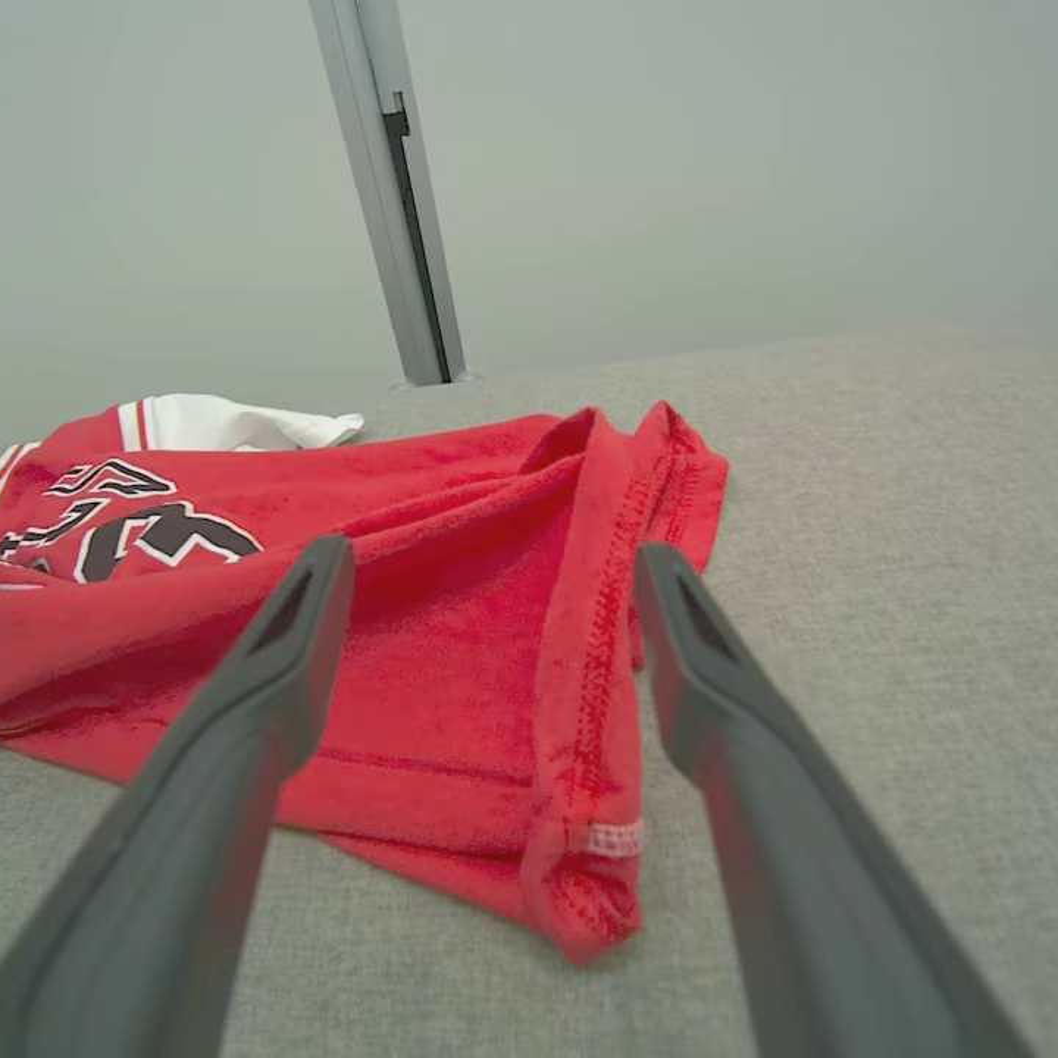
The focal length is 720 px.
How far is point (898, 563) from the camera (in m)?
0.237
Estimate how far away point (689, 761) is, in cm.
8.3
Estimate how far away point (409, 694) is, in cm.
19.5
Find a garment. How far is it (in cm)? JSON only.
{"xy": [18, 612], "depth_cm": 21.2}
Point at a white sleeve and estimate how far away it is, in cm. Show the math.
Pixel: (182, 420)
Edge pixels: (119, 422), (362, 422)
Apparent span = 362 - 119 = 243 px
True span ~ 12.0 cm
Distance from the camera = focal length * true span / apparent span = 720 * 12.0 / 243 = 35.6 cm
